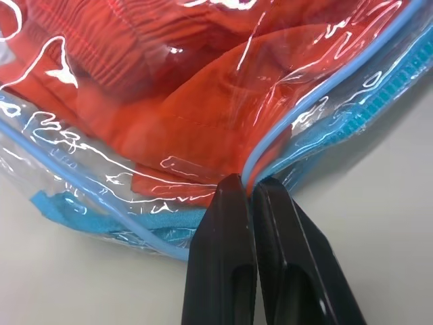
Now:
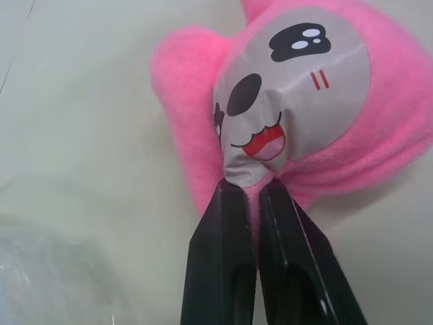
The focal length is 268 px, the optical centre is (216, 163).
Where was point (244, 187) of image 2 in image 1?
moved
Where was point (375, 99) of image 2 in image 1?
out of view
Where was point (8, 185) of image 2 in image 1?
out of view
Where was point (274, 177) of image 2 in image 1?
moved
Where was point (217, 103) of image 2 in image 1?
out of view
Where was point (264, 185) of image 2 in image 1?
moved
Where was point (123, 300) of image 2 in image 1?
out of view
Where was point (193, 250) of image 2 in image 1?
on the gripper
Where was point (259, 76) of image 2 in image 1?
out of view
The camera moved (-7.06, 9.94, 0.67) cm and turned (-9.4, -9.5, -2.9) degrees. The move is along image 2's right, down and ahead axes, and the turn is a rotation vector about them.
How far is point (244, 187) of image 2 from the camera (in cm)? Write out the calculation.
Match in image 1: it moved, so can't triangulate
Depth ≈ 7.7 cm
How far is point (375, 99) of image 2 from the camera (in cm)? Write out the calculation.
Match in image 1: out of view, so can't triangulate
Depth ≈ 7.0 cm
